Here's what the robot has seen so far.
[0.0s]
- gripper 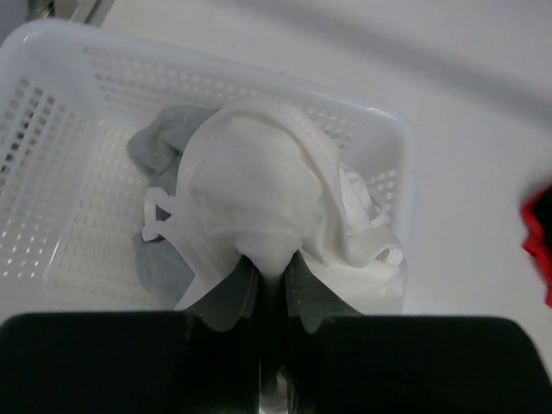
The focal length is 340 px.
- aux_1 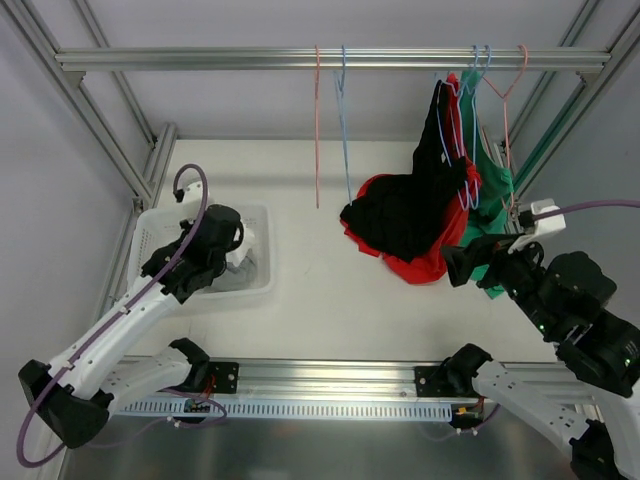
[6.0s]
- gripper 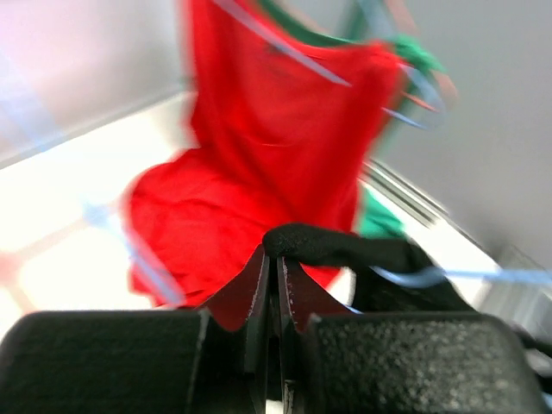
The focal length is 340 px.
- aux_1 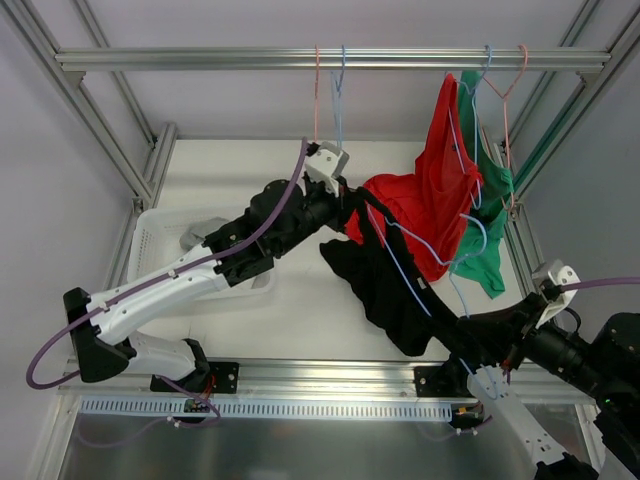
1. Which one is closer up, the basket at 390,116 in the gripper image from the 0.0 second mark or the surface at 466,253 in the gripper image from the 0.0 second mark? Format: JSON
{"answer": "basket at 390,116 in the gripper image from the 0.0 second mark"}
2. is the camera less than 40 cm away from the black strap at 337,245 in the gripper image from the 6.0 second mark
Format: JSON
{"answer": true}
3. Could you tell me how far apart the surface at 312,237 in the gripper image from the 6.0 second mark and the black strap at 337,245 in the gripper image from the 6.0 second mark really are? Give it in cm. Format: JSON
{"answer_cm": 1.4}
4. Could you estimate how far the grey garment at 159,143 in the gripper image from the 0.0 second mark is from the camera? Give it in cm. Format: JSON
{"answer_cm": 28.2}
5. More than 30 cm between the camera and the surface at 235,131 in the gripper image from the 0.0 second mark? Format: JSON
{"answer": false}
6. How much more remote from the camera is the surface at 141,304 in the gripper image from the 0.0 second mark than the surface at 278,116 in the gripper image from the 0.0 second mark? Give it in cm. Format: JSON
{"answer_cm": 18.5}
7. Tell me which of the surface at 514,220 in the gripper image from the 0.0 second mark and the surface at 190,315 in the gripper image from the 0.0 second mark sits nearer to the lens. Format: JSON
{"answer": "surface at 190,315 in the gripper image from the 0.0 second mark"}
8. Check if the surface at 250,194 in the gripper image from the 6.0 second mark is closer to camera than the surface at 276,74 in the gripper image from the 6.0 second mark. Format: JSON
{"answer": false}
